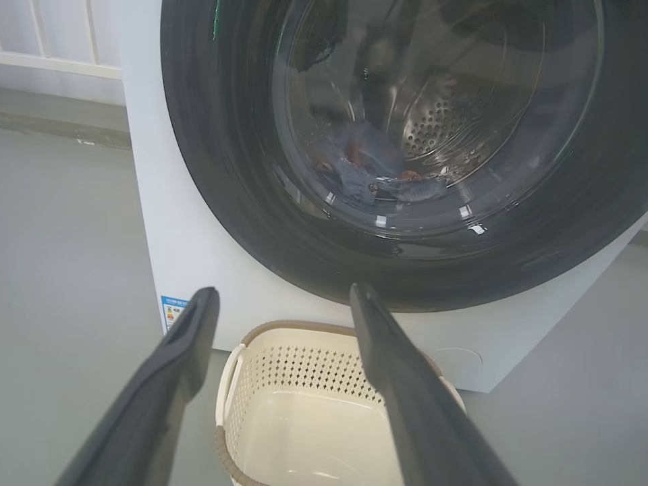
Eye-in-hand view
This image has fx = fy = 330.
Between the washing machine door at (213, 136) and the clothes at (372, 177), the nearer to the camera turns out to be the washing machine door.
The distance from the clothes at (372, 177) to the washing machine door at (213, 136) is 0.206 metres.
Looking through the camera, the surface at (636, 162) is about 0.301 metres away.
